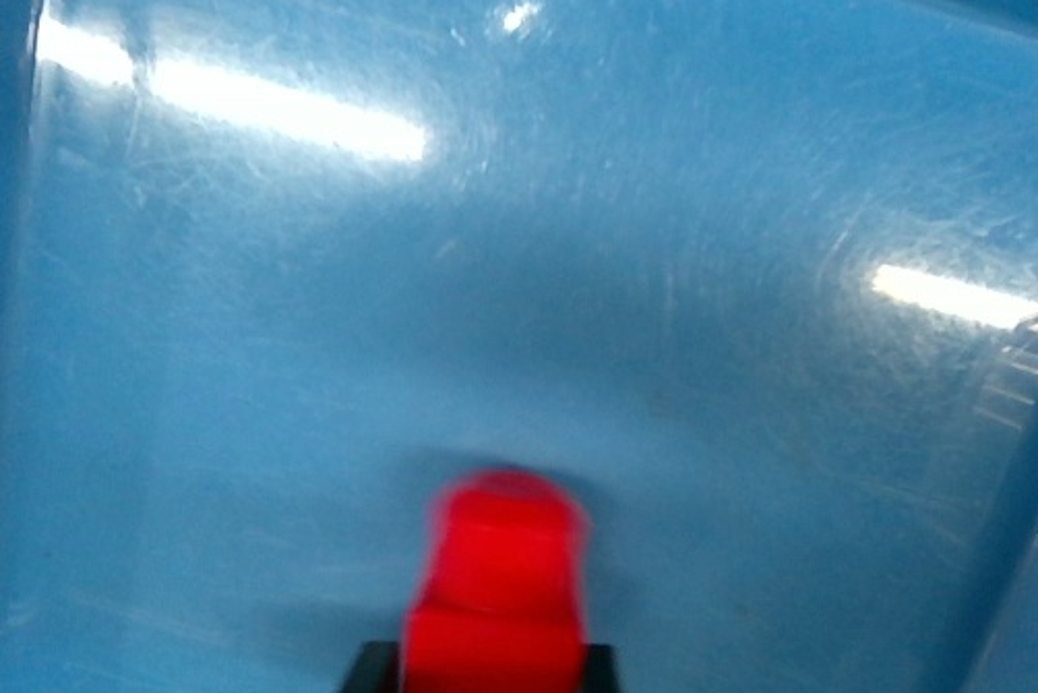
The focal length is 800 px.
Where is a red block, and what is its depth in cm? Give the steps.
Position in the image: (495, 627)
Edge pixels: (407, 626), (584, 643)
Apparent size = sqrt((584 - 407)^2 + (643 - 626)^2) = 178 px
True size: about 3.1 cm
Depth = focal length * true size / apparent size = 800 * 3.1 / 178 = 13.9 cm
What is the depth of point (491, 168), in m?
0.151
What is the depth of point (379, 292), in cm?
15.6
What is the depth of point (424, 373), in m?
0.161
